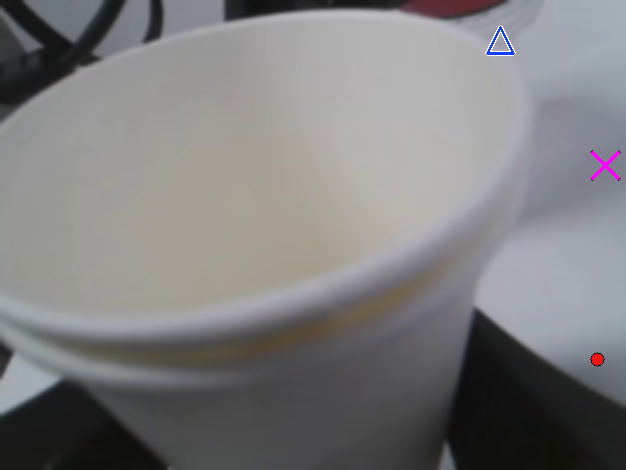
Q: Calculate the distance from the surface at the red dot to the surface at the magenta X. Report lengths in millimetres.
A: 118
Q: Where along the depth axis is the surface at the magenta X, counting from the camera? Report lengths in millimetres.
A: 246
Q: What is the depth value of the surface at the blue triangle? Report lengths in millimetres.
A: 409
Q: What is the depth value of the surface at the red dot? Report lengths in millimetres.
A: 170
